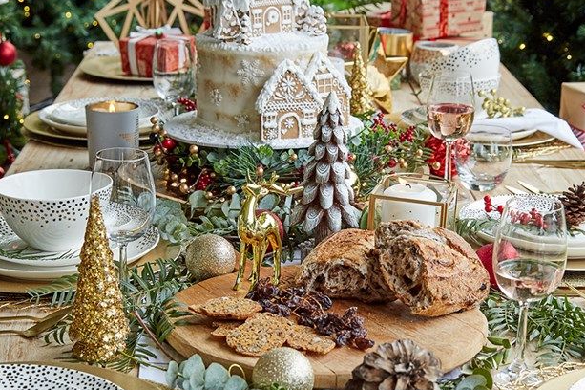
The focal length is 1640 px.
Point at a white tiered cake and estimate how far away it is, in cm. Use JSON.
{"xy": [261, 59], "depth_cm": 249.2}
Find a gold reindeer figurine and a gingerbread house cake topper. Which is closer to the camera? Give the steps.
Gold reindeer figurine: pixel (259, 228), depth ~ 209.1 cm
Gingerbread house cake topper: pixel (257, 1), depth ~ 248.5 cm
Comparison: 209.1 < 248.5
Closer to the camera: gold reindeer figurine
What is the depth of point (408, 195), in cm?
223.3
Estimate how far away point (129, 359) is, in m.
1.988
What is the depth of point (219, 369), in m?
1.894
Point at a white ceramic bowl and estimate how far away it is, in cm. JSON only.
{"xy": [50, 206], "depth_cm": 220.5}
